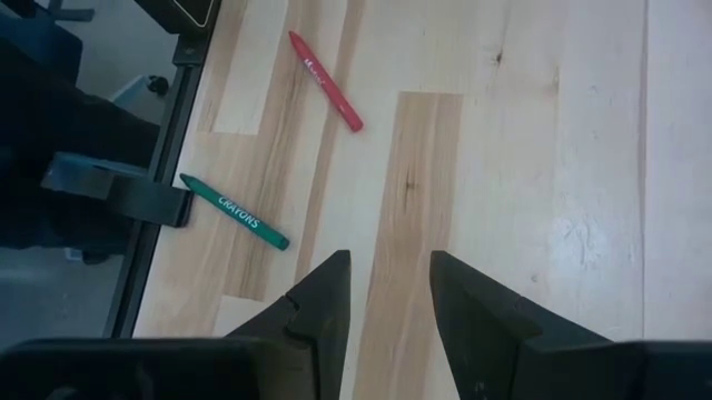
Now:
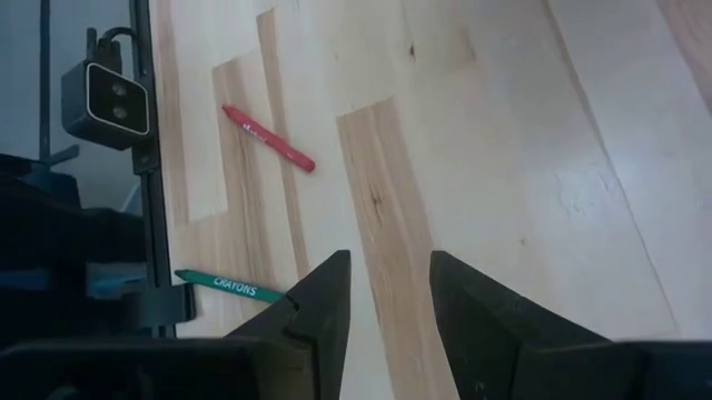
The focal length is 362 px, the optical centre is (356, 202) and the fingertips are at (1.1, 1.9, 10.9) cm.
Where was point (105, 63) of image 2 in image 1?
out of view
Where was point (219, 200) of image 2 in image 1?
[252, 121]
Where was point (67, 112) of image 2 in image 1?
out of view
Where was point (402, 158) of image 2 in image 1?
[449, 155]
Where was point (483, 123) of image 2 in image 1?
[539, 154]
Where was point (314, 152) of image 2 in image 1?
[366, 115]
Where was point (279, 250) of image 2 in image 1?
[295, 193]
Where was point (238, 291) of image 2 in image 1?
[240, 218]
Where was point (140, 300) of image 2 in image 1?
[133, 187]
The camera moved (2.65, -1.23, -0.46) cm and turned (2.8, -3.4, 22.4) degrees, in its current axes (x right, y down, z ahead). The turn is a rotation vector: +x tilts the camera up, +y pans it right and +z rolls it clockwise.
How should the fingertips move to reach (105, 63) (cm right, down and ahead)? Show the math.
Same point in image 1: out of view, so can't triangulate
Estimated depth ~ 25.8 cm
Right of the camera ~ -18.1 cm
Down from the camera ~ -10.1 cm
From the fingertips = (right, down, depth) - fingertips = (-18.1, -10.1, 25.8) - (1.1, 1.9, 10.9) = (-19.2, -12.0, 14.9) cm
Is that point where the fingertips would close? no
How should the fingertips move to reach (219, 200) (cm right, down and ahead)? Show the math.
Same point in image 1: (252, 121)
Lens distortion: small
Without the rotation = (252, 121) rotated by (-2.8, 3.4, -22.4) degrees = (256, 181)
Disparity in x = 256 - 219 = 37 px
Pixels from centre = 256 - 356 = -100 px
Depth = (focal length * move right - pixels from centre * move ahead) / disparity = (362 * 2.65 - (-100) * (-0.46)) / 37 = (959.3 - 46) / 37 = 913.3 / 37 = 24.7 cm
Right of the camera = (x - centre x) * depth / focal length = (219 - 356) * 24.7 / 362 = -9.3 cm
Down from the camera = (y - centre y) * depth / focal length = (200 - 202) * 24.7 / 362 = -0.1 cm
From the fingertips = (right, down, depth) - fingertips = (-9.3, -0.1, 24.7) - (1.1, 1.9, 10.9) = (-10.4, -2.0, 13.8) cm
Is that point where the fingertips would close? no
